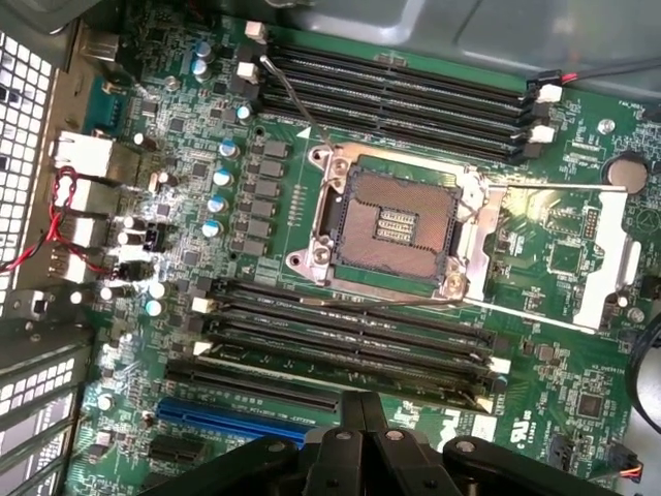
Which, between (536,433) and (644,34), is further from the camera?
(536,433)

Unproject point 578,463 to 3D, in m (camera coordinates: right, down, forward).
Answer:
(0.133, 0.112, 0.214)

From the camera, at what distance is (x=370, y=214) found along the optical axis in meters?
0.211

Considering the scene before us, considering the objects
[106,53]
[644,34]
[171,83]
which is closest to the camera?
[644,34]

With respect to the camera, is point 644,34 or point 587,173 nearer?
point 644,34

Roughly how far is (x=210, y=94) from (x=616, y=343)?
25.2 centimetres

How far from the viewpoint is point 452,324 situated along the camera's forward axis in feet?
0.693

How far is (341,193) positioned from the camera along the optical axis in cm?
21.3

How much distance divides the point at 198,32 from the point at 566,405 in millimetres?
277

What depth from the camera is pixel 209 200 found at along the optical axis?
0.669ft

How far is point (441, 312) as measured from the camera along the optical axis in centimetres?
21.3

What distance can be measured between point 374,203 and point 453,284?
0.059 meters

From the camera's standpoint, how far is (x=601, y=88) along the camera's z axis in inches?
8.21

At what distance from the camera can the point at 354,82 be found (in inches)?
8.26

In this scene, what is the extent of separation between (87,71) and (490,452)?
22.6 centimetres

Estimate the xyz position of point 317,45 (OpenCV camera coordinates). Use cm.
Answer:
(-0.6, -10.9, 21.2)

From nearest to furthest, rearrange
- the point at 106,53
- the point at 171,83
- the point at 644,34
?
the point at 644,34 < the point at 106,53 < the point at 171,83

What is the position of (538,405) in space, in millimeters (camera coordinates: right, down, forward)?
(111, 81, 214)

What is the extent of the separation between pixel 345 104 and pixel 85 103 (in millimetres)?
128

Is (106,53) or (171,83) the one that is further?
(171,83)

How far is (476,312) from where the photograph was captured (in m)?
0.214

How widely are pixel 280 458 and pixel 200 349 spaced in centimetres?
11.2

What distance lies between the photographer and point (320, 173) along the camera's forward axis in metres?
0.213
